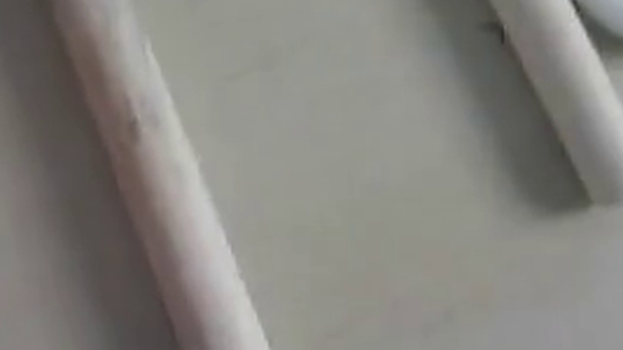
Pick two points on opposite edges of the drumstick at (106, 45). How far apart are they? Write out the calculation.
Actual span: about 1.3 cm
Endpoints: (73, 58), (140, 32)
Span in the image = sqrt((140 - 73)^2 + (58 - 32)^2) = 72 px
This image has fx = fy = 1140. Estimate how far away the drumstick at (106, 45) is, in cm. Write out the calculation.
Depth = focal length * actual span / span in the image = 1140 * 1.3 / 72 = 20.6 cm
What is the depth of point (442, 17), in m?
0.229
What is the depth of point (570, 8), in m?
0.237
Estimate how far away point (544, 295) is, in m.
0.230
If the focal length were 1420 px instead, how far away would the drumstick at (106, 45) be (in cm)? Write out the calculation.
Depth = focal length * actual span / span in the image = 1420 * 1.3 / 72 = 25.6 cm
